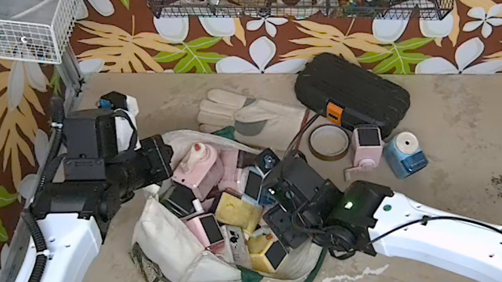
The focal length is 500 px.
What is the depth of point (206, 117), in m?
1.141
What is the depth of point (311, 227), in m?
0.655
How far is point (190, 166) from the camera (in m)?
0.835
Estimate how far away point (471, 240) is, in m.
0.513
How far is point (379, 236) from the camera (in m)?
0.567
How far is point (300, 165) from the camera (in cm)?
64.2
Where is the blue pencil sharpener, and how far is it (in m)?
(405, 156), 1.007 m
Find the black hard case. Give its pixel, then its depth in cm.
(378, 104), 109.5 cm
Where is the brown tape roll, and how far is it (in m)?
(328, 141), 1.092 m
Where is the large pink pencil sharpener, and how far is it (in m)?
(198, 168), 0.845 m
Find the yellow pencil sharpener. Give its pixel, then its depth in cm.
(229, 208), 87.6 cm
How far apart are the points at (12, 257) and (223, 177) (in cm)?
47.2
